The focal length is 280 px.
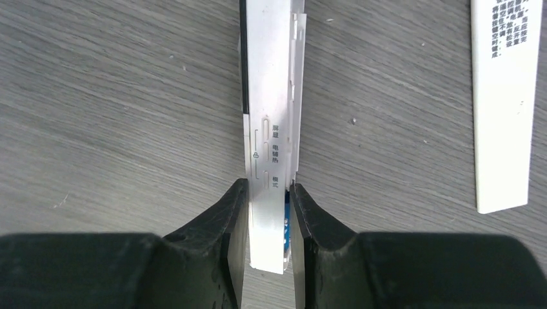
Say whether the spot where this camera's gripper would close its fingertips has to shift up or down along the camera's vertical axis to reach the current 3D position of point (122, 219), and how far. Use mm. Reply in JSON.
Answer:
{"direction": "down", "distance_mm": 28}

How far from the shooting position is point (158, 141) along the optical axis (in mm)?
166

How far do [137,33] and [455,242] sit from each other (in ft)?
0.514

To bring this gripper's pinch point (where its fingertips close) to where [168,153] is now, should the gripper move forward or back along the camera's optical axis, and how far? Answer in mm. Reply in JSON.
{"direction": "forward", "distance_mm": 20}

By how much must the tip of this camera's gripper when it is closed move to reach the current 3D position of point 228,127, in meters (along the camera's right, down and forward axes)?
(-0.024, -0.033, 0.011)

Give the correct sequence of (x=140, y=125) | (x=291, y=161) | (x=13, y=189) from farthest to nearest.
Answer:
(x=13, y=189) > (x=140, y=125) > (x=291, y=161)

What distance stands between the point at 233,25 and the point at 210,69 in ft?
0.082

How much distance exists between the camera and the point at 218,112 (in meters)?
0.157

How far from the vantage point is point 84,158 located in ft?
0.566

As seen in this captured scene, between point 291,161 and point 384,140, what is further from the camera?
point 384,140

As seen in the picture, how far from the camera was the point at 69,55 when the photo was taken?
14.4 centimetres

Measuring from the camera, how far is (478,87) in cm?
14.5

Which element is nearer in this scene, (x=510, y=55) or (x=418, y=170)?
(x=510, y=55)

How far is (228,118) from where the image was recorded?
15.8 centimetres

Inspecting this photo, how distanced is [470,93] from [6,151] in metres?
0.274

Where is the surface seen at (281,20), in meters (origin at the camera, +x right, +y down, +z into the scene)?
(0.002, -0.052, 0.106)

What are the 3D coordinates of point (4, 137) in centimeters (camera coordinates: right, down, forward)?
(-16.4, -1.1, 16.7)

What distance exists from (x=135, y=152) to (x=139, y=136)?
0.039 ft

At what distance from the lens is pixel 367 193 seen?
0.588ft

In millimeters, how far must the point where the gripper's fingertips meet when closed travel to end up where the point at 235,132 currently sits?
38

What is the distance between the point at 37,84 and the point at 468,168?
10.02 inches

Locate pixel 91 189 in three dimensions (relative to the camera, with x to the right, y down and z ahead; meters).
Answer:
(-0.121, 0.023, 0.183)

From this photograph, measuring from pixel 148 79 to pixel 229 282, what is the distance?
11.7 centimetres

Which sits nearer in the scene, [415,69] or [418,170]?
[415,69]

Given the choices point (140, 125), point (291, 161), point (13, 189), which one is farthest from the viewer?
point (13, 189)

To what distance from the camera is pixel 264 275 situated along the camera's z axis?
216 mm

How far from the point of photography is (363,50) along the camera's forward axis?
140mm
